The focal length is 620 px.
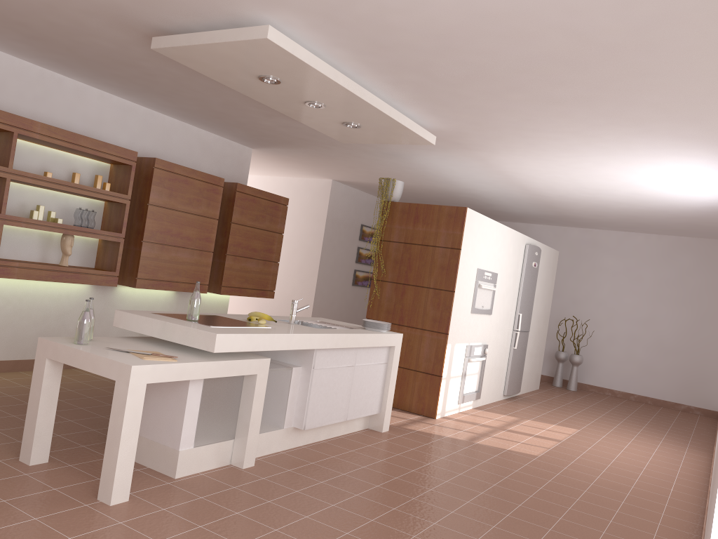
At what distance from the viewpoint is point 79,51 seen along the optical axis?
4.45 metres

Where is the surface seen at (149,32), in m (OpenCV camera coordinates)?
(-1.29, -1.46, 3.83)

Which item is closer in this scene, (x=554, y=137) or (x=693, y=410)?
(x=554, y=137)

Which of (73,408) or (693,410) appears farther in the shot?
(693,410)

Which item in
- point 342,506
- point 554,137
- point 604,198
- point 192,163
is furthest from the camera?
point 604,198

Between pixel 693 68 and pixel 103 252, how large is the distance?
472 cm

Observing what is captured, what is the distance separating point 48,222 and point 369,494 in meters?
3.27

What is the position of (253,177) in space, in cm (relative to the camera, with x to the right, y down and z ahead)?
(-161, -139, 947)

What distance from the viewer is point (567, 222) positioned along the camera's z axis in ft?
31.1

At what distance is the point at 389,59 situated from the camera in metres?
3.67

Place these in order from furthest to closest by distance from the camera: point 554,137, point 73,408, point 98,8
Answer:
point 554,137, point 73,408, point 98,8

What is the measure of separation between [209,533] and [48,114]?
3.93 metres

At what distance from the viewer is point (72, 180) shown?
5.08m

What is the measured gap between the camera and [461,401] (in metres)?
6.26

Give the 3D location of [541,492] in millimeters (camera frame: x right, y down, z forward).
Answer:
(1184, 1443, 4030)

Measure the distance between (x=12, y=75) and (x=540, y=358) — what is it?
7125 millimetres

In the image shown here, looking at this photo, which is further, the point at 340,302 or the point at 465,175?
the point at 340,302

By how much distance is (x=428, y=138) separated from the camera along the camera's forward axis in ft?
16.3

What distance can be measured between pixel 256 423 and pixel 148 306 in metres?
3.05

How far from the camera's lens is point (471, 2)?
2799mm

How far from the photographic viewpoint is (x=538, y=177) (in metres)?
6.46

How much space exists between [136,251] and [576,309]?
6.86m

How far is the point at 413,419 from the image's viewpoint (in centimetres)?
565
